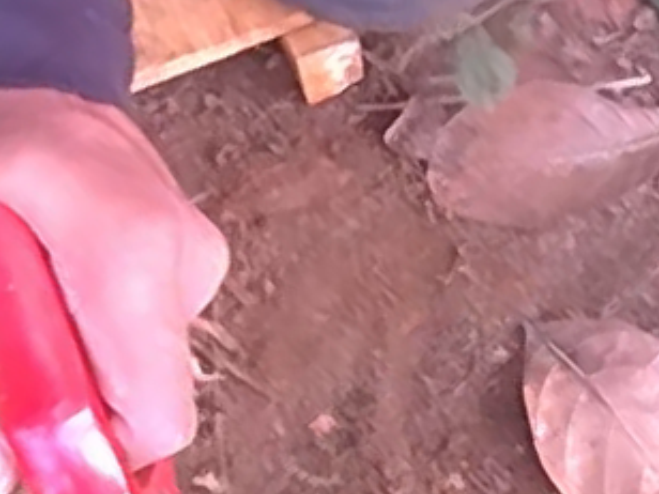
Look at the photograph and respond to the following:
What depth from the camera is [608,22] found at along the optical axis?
0.602 meters

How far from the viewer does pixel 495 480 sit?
523 millimetres

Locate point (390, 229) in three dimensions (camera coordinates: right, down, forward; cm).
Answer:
(2.9, -0.8, 58.6)

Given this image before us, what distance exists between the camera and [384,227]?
0.587 meters

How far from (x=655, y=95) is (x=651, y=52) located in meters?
0.025

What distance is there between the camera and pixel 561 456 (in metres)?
0.512

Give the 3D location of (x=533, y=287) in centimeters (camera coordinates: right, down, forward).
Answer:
(9.3, 1.8, 55.8)

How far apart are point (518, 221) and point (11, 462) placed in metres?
0.332

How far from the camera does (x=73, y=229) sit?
0.927 ft

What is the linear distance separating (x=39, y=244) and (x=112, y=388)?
0.036 meters

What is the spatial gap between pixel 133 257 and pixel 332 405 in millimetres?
282

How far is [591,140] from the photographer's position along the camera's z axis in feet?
1.885

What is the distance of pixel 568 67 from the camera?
23.42 inches

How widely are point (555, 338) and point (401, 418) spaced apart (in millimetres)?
77

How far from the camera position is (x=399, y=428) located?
1.772ft

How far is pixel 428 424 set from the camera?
1.770 ft

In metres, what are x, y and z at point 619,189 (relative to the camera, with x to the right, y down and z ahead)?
(0.135, -0.028, 0.567)

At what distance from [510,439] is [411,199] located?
0.127 meters
